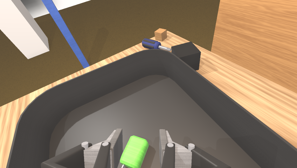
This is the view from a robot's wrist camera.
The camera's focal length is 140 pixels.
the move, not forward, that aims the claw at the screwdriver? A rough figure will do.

Shift it 1 centimetre right and 12 centimetres up.

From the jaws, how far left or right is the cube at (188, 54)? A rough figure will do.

My estimate is 8 centimetres right.

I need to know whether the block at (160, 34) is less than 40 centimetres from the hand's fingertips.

Yes

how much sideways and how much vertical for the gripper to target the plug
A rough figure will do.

1 centimetre left and 4 centimetres down.

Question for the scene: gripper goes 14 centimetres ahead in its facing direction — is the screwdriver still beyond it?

Yes

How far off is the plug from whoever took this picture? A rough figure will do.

About 18 centimetres from the camera.

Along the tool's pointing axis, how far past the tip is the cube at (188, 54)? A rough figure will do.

It's 15 centimetres.

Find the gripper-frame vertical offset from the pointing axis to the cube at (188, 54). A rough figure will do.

Approximately 9 centimetres up.

